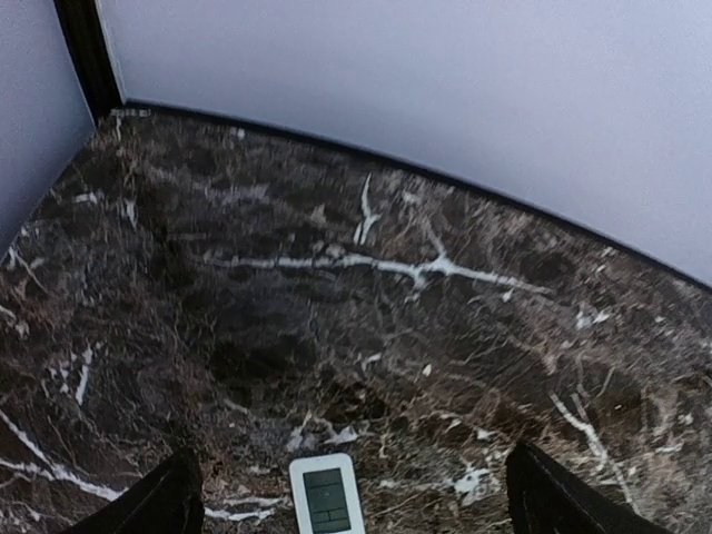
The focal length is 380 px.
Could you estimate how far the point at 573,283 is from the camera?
304 millimetres

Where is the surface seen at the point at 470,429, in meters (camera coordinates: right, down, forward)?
(0.082, 0.108, 0.231)

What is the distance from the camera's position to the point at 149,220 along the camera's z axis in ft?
0.891

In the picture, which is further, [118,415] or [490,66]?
[490,66]

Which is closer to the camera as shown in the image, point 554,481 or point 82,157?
point 554,481

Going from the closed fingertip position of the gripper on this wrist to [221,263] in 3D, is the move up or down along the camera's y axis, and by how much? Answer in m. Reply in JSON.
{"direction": "up", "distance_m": 0.058}

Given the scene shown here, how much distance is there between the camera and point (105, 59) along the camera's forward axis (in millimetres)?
309

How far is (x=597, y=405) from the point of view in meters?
0.250

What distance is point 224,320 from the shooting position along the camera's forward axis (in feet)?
0.800

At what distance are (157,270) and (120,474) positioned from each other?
0.470 feet

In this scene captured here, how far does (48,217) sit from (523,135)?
42.7cm

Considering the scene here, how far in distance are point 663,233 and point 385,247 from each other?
34.1 centimetres

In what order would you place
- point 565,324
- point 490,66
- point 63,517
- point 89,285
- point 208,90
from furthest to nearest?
point 208,90 → point 565,324 → point 490,66 → point 89,285 → point 63,517

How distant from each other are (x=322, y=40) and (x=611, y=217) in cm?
34.5

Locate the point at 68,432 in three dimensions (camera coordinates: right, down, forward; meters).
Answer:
(-0.181, 0.107, 0.187)

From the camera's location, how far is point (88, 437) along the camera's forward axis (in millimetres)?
189

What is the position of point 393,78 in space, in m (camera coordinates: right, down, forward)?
(0.039, -0.160, 0.294)

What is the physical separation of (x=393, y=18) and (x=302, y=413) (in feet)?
0.949

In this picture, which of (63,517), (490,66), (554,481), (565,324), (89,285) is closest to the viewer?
(554,481)

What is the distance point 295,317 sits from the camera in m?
0.253

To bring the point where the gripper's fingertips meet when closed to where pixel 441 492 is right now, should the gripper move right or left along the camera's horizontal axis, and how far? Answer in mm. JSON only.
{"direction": "right", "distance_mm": 57}

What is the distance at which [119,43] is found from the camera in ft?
0.988

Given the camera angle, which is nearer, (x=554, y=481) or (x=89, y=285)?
(x=554, y=481)

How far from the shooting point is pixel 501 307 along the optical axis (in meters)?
0.280

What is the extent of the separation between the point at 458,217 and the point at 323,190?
118 millimetres

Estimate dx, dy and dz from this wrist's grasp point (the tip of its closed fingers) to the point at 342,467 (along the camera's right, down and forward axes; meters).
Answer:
(-0.005, 0.058, 0.103)

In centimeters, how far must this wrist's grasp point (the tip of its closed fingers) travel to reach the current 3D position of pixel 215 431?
14.9
